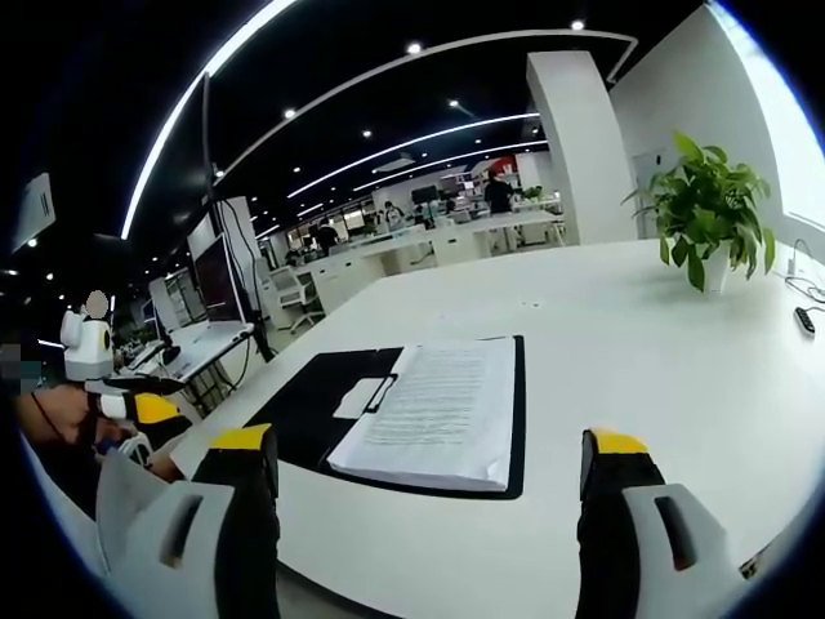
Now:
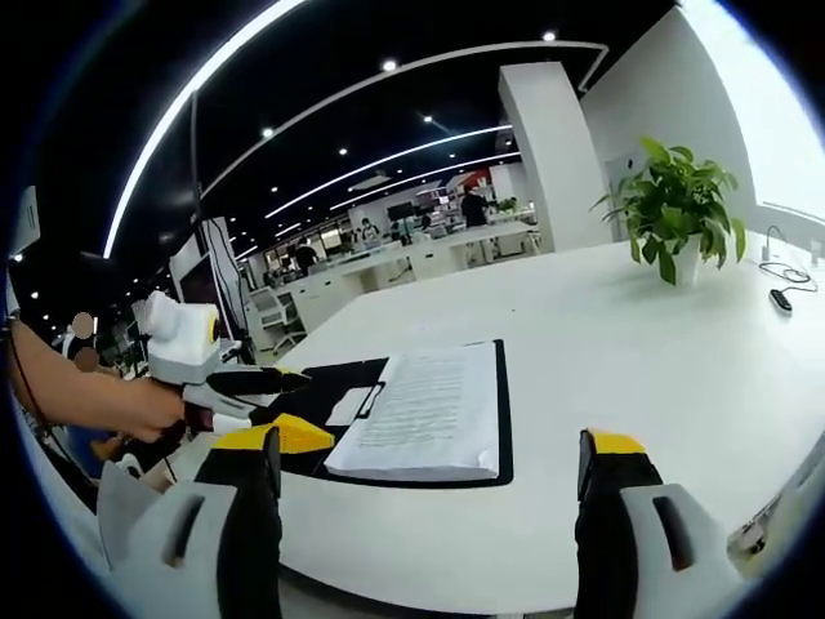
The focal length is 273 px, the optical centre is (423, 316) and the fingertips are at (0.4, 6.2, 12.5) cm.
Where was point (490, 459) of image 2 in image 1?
[499, 471]
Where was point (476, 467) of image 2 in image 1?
[484, 479]
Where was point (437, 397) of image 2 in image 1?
[450, 396]
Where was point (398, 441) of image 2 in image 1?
[407, 442]
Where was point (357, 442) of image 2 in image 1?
[364, 439]
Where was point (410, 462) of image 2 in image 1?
[417, 466]
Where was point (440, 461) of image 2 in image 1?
[448, 468]
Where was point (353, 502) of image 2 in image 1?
[356, 502]
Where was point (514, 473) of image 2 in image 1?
[523, 488]
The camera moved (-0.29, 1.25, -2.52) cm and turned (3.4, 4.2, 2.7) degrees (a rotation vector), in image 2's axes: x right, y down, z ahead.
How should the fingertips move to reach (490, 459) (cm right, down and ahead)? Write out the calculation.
Match in image 1: (499, 471)
Lens distortion: too large to triangulate
Estimated depth ≈ 24.9 cm
Right of the camera ≈ 7.0 cm
Down from the camera ≈ 14.9 cm
From the fingertips = (right, down, depth) - fingertips = (7.0, 14.9, 24.9) - (0.4, 6.2, 12.5) = (6.6, 8.7, 12.4) cm
Would the fingertips close on that exact spot? no
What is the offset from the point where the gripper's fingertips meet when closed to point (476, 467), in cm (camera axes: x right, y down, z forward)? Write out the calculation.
Match in image 1: (484, 479)
Lens distortion: too large to triangulate
Estimated depth ≈ 24.4 cm
Right of the camera ≈ 5.4 cm
Down from the camera ≈ 15.4 cm
From the fingertips = (right, down, depth) - fingertips = (5.4, 15.4, 24.4) - (0.4, 6.2, 12.5) = (5.0, 9.2, 11.9) cm
Would the fingertips close on that exact spot? no
